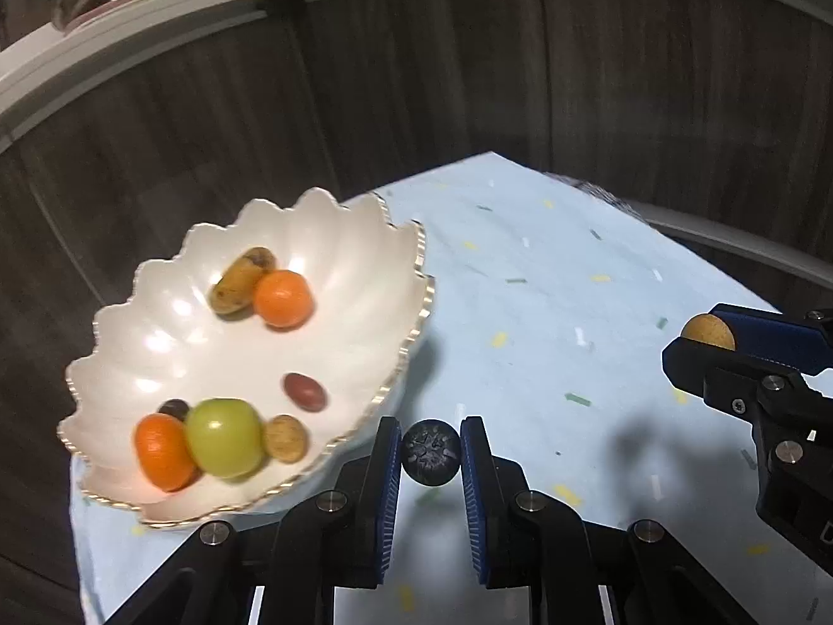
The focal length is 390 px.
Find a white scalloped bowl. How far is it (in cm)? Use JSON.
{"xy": [366, 255], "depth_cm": 28.8}
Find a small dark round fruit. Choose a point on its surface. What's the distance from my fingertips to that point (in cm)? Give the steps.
Where the fingertips would meet: pixel (429, 431), depth ≈ 13.1 cm
Small dark round fruit: pixel (432, 455), depth ≈ 11.4 cm
Ahead = object depth − fingertip depth = 11.4 − 13.1 = -1.7 cm
Right of the fingertips ≈ 0.1 cm
Down from the fingertips ≈ 0.3 cm
Distance = √(ahead² + right² + down²) = √((-1.7)² + 0.1² + 0.3²) = 1.7 cm
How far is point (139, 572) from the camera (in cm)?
15.7
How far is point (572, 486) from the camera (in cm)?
18.0
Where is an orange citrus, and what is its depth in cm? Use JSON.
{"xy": [164, 451], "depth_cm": 17.1}
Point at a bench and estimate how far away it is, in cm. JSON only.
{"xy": [561, 305], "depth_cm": 26.7}
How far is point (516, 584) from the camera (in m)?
0.066
